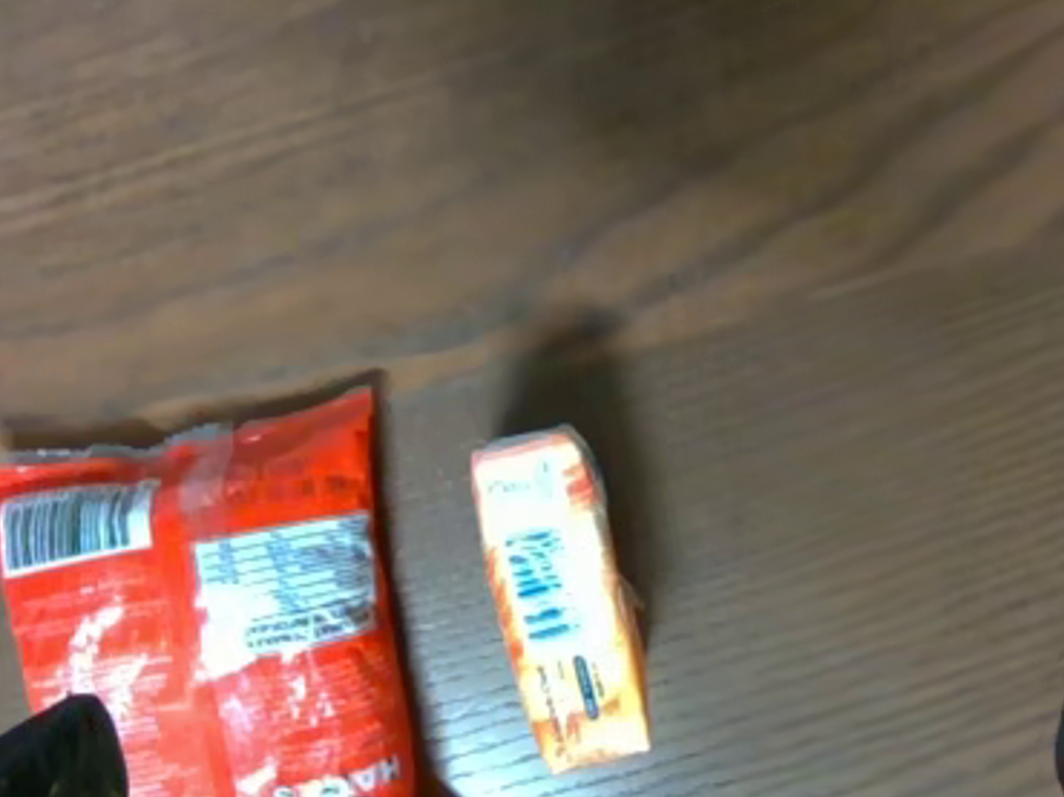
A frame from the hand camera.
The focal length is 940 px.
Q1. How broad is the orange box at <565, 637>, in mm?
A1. approximately 29 millimeters

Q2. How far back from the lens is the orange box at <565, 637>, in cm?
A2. approximately 20.8 centimeters

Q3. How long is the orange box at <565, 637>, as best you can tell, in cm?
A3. approximately 7.6 centimeters

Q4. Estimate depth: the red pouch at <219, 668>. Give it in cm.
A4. approximately 23.3 centimeters

